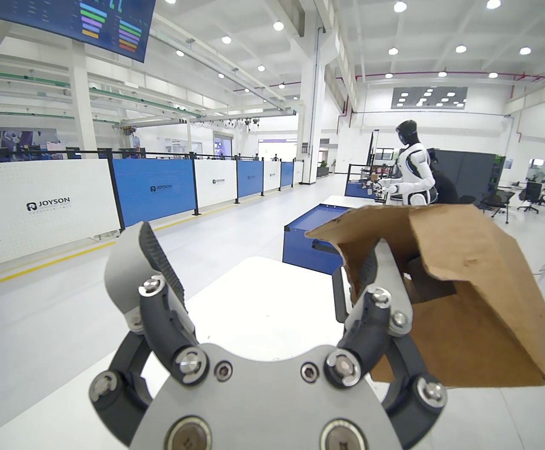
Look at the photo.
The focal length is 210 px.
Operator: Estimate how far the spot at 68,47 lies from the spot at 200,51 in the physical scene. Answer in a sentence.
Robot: The segment joining the spot at 200,51 and the spot at 68,47 has a length of 2.751 m.
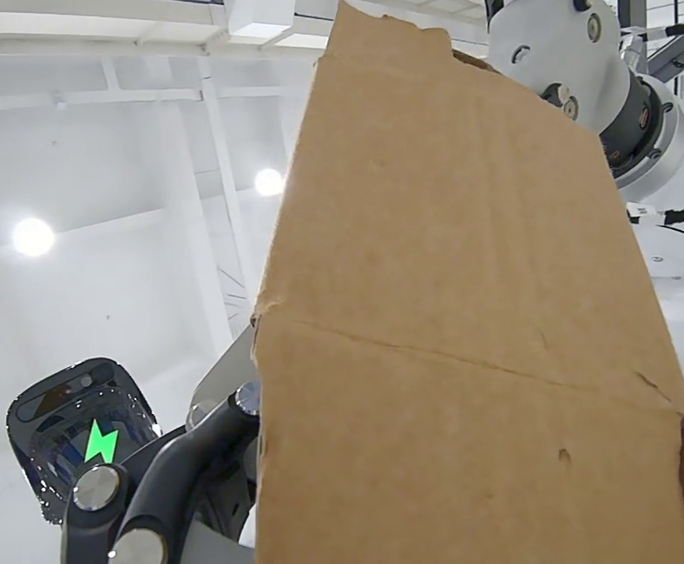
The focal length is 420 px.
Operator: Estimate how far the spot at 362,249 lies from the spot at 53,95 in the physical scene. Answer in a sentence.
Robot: The segment joining the spot at 53,95 and the spot at 362,249 has a length of 3.118 m.
